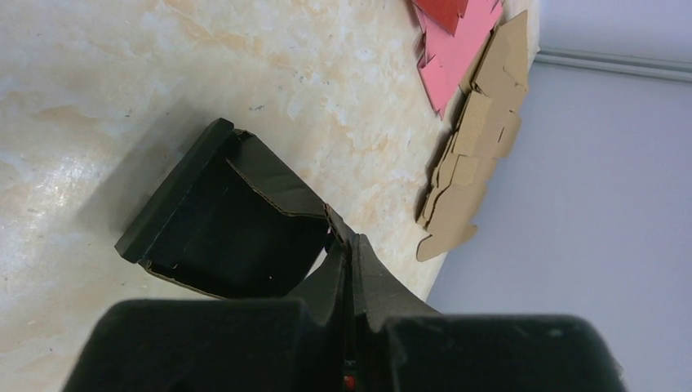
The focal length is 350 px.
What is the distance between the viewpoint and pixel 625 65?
0.695 meters

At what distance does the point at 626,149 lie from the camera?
66.8cm

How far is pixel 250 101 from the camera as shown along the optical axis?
8.39 inches

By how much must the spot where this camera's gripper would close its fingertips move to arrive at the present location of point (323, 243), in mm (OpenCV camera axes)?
(-19, 13, 90)

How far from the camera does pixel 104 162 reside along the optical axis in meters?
0.160

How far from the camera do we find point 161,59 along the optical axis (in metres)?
0.165

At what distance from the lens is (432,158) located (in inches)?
18.78

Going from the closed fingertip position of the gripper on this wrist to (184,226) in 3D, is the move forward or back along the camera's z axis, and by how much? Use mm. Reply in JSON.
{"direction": "forward", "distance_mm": 37}

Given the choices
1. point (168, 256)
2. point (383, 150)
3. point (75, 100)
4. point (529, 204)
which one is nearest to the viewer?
point (75, 100)

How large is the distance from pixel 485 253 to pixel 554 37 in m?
0.474

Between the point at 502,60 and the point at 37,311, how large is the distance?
57.6 cm

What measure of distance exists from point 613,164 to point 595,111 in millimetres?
119

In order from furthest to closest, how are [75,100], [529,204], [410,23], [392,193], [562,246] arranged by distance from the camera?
[529,204] → [562,246] → [392,193] → [410,23] → [75,100]

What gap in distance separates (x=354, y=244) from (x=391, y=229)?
0.325 meters

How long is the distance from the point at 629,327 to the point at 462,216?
13.09 inches

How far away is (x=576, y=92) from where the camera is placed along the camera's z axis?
0.737m

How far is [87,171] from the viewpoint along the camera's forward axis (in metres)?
0.156

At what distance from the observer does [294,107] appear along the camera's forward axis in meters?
0.245

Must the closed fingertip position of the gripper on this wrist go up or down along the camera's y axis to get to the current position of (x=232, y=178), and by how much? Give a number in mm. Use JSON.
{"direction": "up", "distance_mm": 29}

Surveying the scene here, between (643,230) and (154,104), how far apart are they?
30.45 inches

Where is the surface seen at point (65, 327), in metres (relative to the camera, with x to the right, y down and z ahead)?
(-0.141, 0.064, 0.172)

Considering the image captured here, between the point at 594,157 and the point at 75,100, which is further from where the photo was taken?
the point at 594,157

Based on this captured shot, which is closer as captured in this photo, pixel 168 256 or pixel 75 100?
pixel 75 100

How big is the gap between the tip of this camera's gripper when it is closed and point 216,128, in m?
0.101

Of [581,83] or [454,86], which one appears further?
[581,83]

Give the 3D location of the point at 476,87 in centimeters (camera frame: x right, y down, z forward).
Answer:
(17.3, -15.0, 48.7)

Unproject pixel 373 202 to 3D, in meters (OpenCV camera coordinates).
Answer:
(0.024, 0.007, 0.388)
